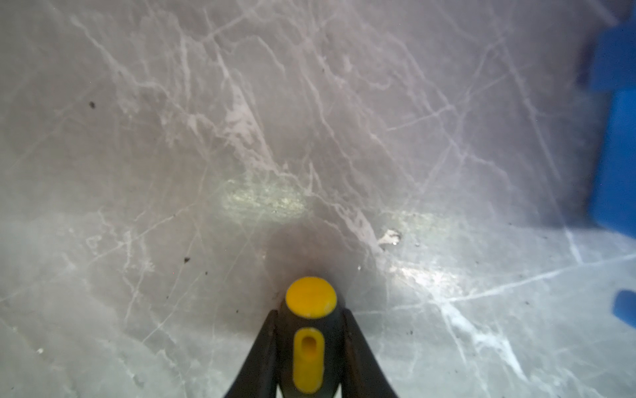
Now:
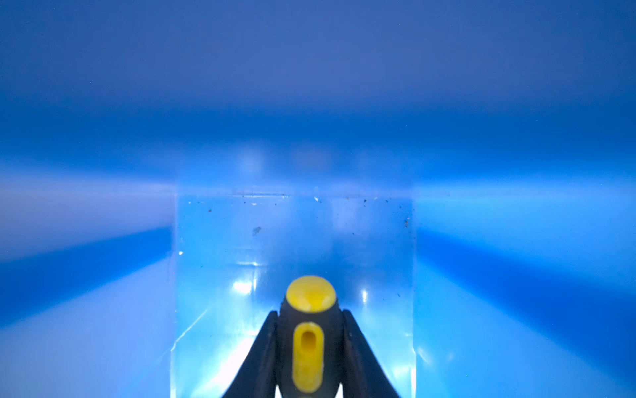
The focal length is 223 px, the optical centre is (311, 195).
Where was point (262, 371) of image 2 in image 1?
on the gripper
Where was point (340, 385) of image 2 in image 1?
moved
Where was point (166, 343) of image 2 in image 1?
out of view
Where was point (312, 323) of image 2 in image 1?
moved
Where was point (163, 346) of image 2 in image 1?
out of view
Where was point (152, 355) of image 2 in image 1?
out of view
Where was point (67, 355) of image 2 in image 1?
out of view
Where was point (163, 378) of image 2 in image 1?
out of view
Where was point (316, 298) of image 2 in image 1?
moved
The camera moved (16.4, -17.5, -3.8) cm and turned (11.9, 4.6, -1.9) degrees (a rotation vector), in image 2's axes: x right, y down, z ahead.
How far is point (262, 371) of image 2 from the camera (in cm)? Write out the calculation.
In image 1: it moves with the camera, so can't triangulate
Estimated depth: about 6.4 cm
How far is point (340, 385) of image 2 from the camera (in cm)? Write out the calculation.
In image 1: it moved, so can't triangulate
Estimated depth: about 8.1 cm
